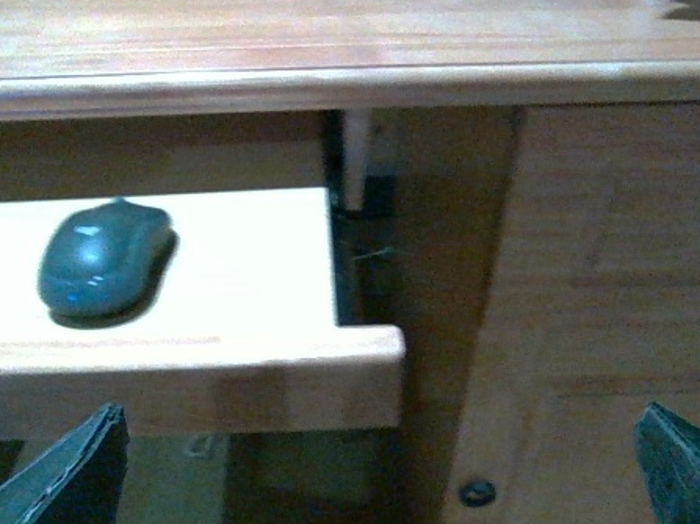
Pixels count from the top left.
To set a sponge in the same half of the image as the mouse near (107, 258), should the robot put it in the right or left half? Answer: left
Gust hitting the mouse near (107, 258) on its centre-facing side: would it move right or left in the photo? Answer: left
